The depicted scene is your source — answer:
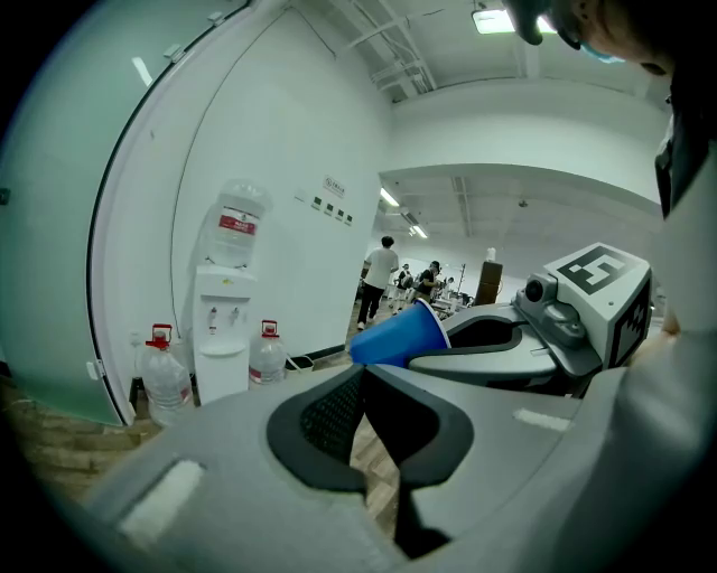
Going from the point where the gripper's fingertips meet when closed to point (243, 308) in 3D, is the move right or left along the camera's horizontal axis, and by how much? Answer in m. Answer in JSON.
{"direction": "left", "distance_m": 0.623}

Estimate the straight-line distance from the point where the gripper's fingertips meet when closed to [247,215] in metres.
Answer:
0.894

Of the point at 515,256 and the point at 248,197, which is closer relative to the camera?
the point at 248,197

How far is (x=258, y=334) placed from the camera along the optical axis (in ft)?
3.370

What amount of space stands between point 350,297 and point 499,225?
16.959ft

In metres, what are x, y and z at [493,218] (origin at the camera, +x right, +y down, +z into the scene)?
(3.809, -1.887, 3.942)

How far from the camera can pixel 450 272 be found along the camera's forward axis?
16.639ft

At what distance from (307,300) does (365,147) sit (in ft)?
5.501

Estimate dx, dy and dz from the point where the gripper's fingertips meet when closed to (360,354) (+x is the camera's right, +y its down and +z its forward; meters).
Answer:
(-0.008, 0.005, 0.026)

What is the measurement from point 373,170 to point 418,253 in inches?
167.36

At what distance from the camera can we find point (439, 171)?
4.766 feet

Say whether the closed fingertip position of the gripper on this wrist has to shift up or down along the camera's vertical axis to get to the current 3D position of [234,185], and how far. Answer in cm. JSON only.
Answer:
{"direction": "up", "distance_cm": 52.8}

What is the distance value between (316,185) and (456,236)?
540.4cm

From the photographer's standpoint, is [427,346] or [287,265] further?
[287,265]

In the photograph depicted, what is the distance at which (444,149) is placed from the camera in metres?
1.349

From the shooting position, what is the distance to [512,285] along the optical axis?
424.0 centimetres

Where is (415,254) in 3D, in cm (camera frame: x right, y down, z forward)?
(185.3, -101.6, 554.1)

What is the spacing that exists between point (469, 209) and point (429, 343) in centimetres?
540.2

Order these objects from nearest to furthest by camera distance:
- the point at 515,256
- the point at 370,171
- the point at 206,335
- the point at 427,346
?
the point at 427,346
the point at 206,335
the point at 370,171
the point at 515,256

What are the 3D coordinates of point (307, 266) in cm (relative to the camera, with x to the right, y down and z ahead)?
(-43.4, -14.5, 135.4)

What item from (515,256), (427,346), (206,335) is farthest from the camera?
(515,256)

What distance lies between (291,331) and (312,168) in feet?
4.422

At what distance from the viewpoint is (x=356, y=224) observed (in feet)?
5.545

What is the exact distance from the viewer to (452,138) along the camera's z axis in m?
1.308

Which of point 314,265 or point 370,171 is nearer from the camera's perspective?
point 314,265

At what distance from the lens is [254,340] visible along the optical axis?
3.162 ft

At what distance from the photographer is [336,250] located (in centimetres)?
156.6
